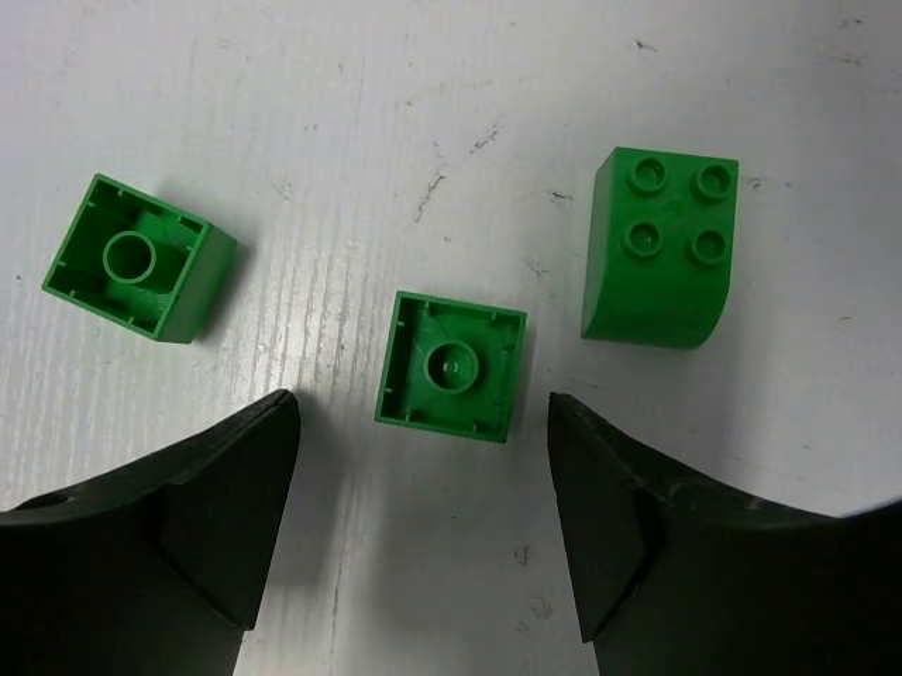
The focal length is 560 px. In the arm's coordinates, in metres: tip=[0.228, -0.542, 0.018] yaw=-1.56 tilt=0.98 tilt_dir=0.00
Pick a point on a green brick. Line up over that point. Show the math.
Green brick: pixel (143, 264)
Spot straight below the gripper: (420, 405)
Offset right in the image ≈ -0.073 m
Offset up in the image ≈ 0.037 m
Image right, in the arm's axes = (cos(yaw), sin(yaw)) = (cos(-1.56), sin(-1.56)) = (0.011, -1.000)
Image up, in the arm's axes = (-sin(yaw), cos(yaw)) = (1.000, 0.011)
Move = offset right × image right + offset up × image up = -0.073 × (0.011, -1.000) + 0.037 × (1.000, 0.011) = (0.036, 0.073) m
Goal = tip + move = (0.228, -0.542) + (0.036, 0.073) = (0.264, -0.469) m
Distance to move = √(0.036² + 0.073²) = 0.081 m
Already lined up (within 0.02 m)? 0.081 ≥ 0.02, so no
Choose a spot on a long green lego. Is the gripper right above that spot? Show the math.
Long green lego: pixel (663, 204)
Spot straight below the gripper: (420, 405)
Offset right in the image ≈ 0.061 m
Offset up in the image ≈ 0.050 m
Image right, in the arm's axes = (cos(yaw), sin(yaw)) = (cos(-1.56), sin(-1.56)) = (0.011, -1.000)
Image up, in the arm's axes = (-sin(yaw), cos(yaw)) = (1.000, 0.011)
Move = offset right × image right + offset up × image up = 0.061 × (0.011, -1.000) + 0.050 × (1.000, 0.011) = (0.051, -0.060) m
Goal = tip + move = (0.228, -0.542) + (0.051, -0.060) = (0.279, -0.602) m
Distance to move = √(0.051² + (-0.060)²) = 0.079 m
Lined up (within 0.02 m)? 0.079 ≥ 0.02, so no
